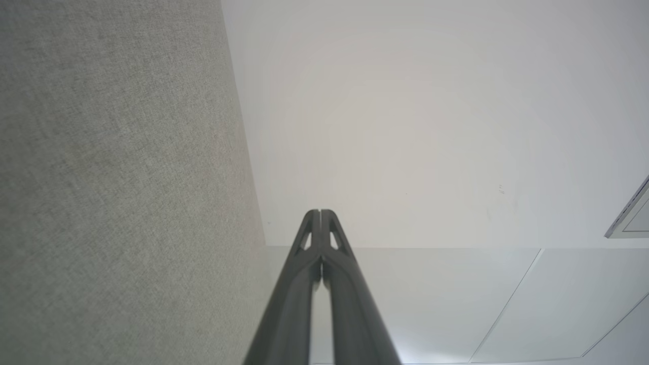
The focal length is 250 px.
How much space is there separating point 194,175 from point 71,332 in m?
0.14

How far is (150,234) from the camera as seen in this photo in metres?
0.18

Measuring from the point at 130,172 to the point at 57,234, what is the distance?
0.06m

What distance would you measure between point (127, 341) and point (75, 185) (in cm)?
10.9

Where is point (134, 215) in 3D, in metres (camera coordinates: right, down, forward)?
(-0.129, 0.028, 0.165)

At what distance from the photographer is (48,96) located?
0.11 m

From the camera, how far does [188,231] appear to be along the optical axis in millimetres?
223

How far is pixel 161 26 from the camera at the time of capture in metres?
0.20

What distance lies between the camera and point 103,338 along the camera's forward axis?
141 millimetres

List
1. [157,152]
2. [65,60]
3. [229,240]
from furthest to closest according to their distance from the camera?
[229,240], [157,152], [65,60]

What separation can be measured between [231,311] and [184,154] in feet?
0.67

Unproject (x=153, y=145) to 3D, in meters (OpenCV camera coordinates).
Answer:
(-0.128, -0.022, 0.184)

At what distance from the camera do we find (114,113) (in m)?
0.15

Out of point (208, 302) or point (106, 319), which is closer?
point (106, 319)

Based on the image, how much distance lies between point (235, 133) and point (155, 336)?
241 millimetres

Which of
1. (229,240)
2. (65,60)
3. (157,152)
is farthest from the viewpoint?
(229,240)

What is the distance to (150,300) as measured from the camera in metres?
0.18

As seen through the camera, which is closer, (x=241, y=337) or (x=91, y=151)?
(x=91, y=151)

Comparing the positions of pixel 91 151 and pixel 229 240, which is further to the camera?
pixel 229 240

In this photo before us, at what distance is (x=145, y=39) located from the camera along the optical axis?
0.18 metres

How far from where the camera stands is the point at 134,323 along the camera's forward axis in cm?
16.3

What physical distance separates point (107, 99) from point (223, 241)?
0.619ft

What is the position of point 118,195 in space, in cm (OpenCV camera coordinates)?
(-13.1, 1.4, 15.4)
